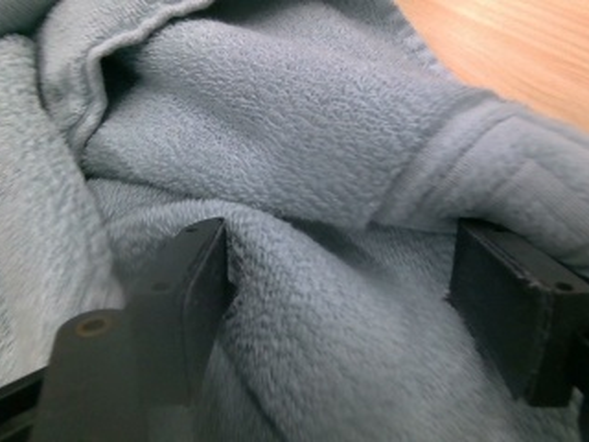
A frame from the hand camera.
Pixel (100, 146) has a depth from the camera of 0.13 metres.
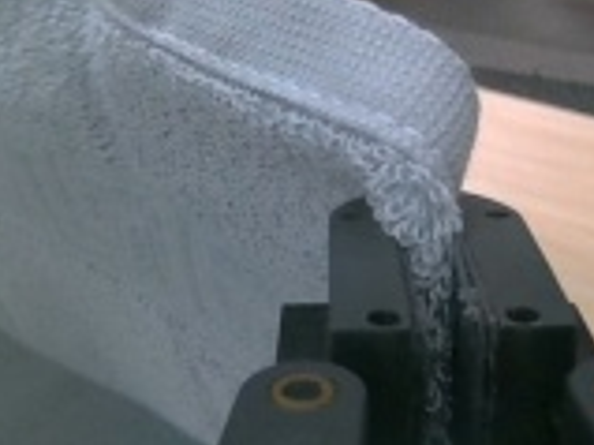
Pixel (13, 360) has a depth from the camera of 0.38 metres.
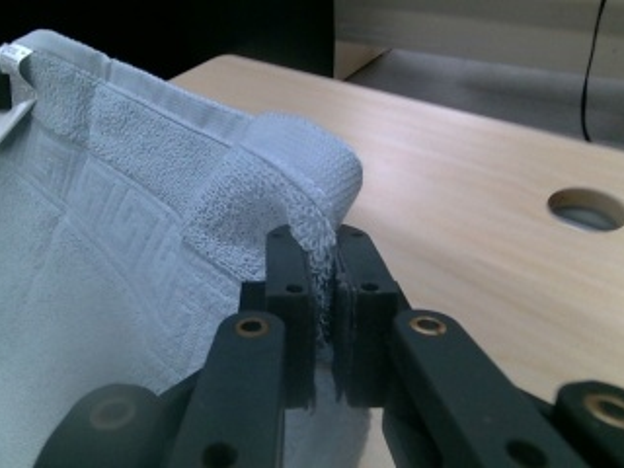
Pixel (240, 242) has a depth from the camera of 0.13 metres.
